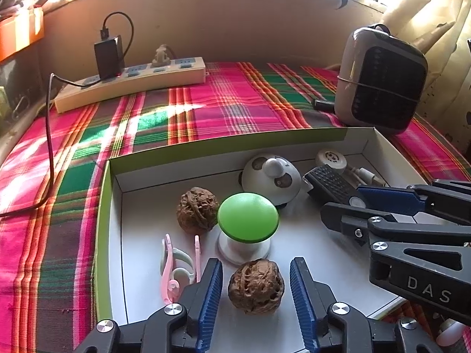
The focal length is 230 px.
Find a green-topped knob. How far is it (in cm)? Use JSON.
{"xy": [247, 216], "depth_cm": 12.5}
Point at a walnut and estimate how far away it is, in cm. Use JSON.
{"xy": [256, 288], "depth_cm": 10.3}
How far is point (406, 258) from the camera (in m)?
0.08
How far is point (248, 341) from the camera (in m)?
0.11
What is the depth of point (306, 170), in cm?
19.8
